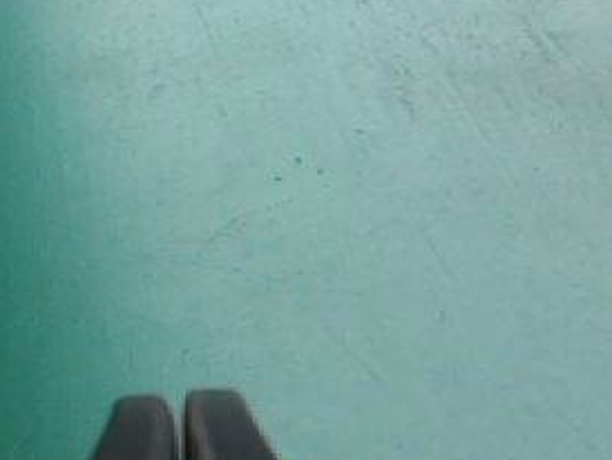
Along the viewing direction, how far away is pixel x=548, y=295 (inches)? ~14.0 inches.
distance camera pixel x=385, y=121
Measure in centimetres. ~41.6 centimetres.
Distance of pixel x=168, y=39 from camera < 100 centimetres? Yep.
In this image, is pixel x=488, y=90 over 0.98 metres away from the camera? Nope.
